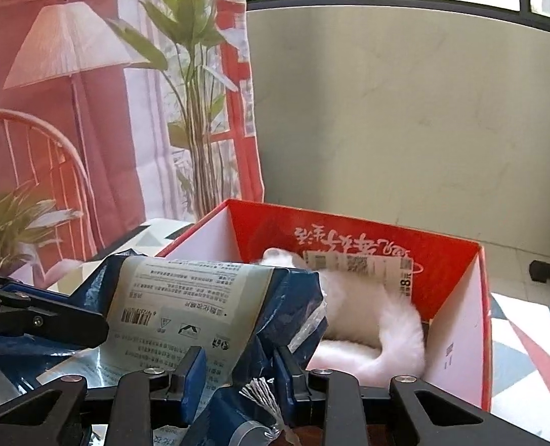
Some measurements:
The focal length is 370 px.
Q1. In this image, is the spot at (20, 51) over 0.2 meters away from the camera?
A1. Yes.

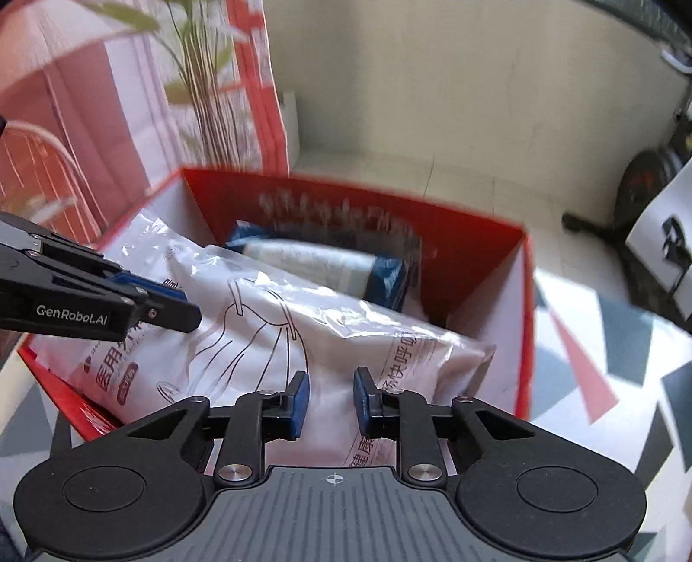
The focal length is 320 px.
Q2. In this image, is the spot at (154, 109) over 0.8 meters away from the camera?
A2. No.

